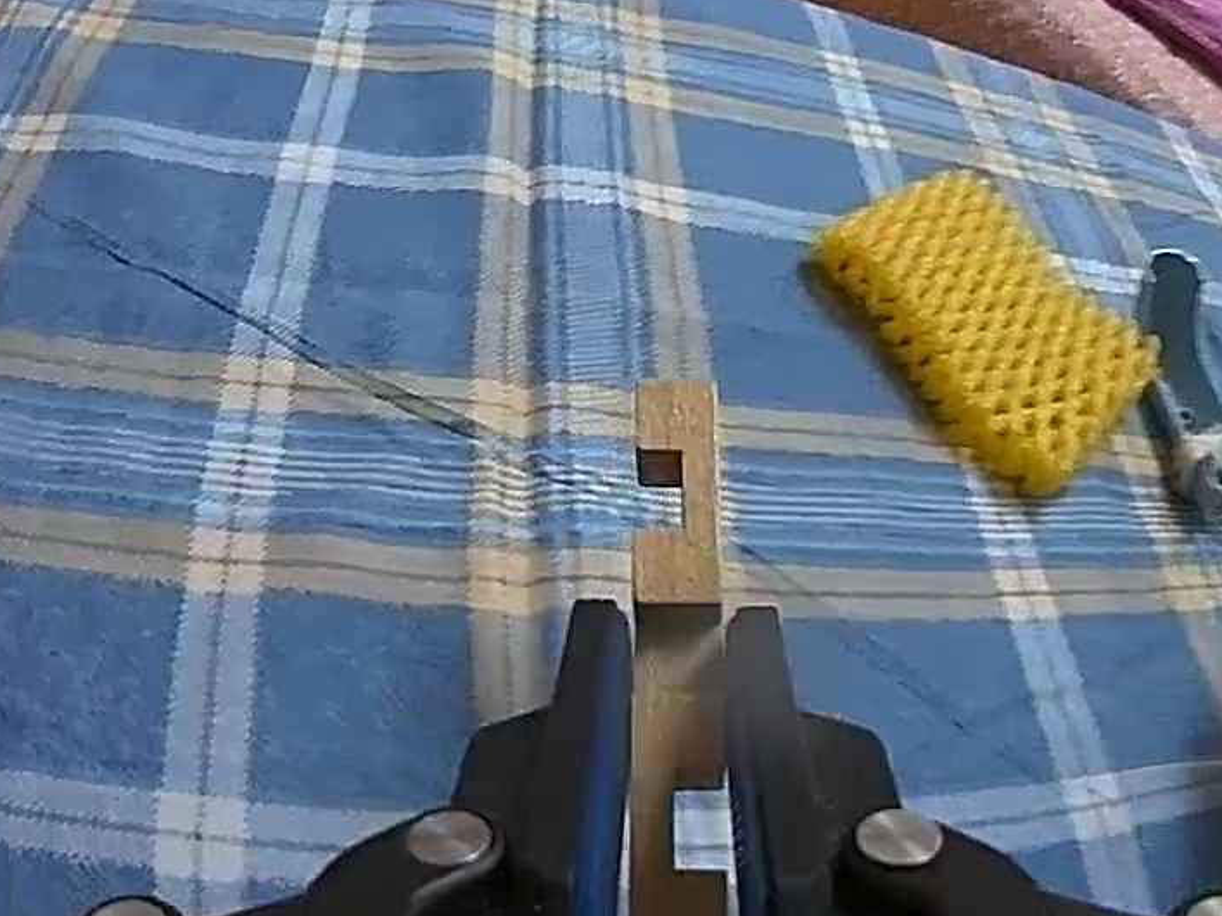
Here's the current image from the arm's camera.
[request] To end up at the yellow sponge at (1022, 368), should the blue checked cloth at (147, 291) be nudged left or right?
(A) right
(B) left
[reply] A
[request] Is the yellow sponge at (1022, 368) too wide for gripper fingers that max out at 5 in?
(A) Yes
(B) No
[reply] B
